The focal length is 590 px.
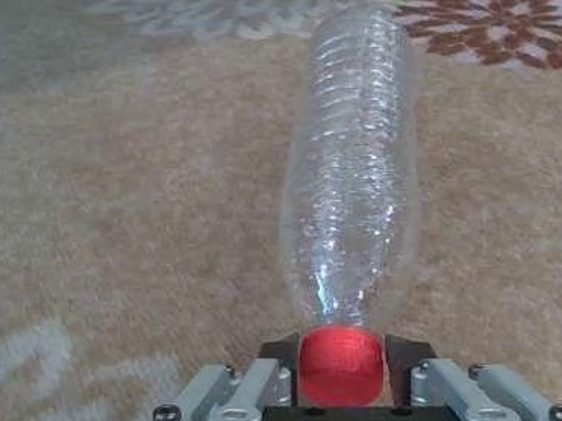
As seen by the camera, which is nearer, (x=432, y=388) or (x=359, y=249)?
(x=432, y=388)

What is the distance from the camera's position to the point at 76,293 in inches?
11.40

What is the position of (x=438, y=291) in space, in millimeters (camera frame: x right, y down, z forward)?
(74, 38, 273)

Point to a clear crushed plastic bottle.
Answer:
(352, 176)

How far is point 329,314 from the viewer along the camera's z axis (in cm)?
20.8

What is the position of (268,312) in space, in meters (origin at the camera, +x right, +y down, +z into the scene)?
(-0.005, 0.047, 0.270)

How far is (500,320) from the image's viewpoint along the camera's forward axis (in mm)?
256

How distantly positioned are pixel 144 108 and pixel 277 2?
24.1 centimetres

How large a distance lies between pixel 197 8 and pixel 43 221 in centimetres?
34.7

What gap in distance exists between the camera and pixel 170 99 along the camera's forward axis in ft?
1.474

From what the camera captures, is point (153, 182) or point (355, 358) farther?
point (153, 182)

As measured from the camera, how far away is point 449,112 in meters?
0.407

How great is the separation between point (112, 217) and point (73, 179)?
0.170 ft

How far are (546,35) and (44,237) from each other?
433mm

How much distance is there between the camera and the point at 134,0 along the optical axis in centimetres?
64.1

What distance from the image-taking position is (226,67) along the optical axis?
48.9cm

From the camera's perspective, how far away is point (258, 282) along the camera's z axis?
28.5cm

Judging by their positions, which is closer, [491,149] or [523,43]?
[491,149]
